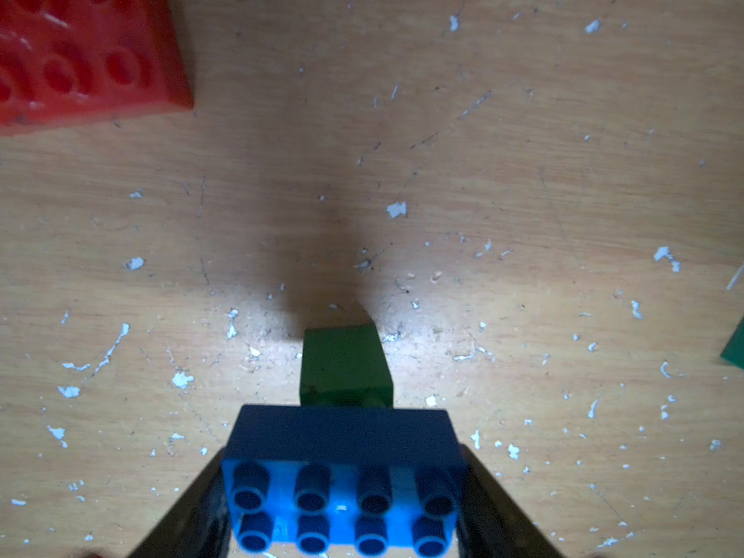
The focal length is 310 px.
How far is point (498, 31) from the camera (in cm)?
9.9
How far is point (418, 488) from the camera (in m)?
0.08
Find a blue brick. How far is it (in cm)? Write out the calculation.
Pixel: (335, 475)
Opposite edges: (224, 477), (461, 484)
Apparent size = √((461 − 224)² + (484 − 477)²) = 237 px
Physical size ≈ 6.1 cm
Depth = focal length × physical size ÷ apparent size = 310 × 6.1 ÷ 237 = 8.0 cm
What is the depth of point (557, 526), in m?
0.20
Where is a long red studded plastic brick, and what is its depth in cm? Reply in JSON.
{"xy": [16, 66], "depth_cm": 8.3}
